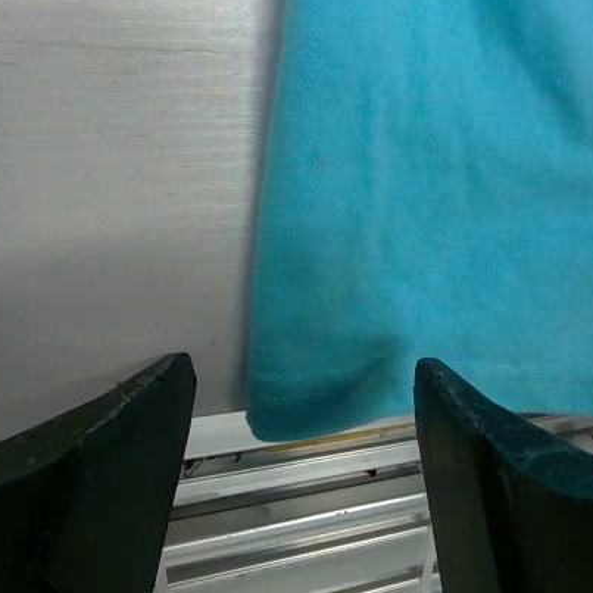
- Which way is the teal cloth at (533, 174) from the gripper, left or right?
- For the teal cloth at (533, 174), it's right.
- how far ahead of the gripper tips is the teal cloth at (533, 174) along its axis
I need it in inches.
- 1.6 inches.
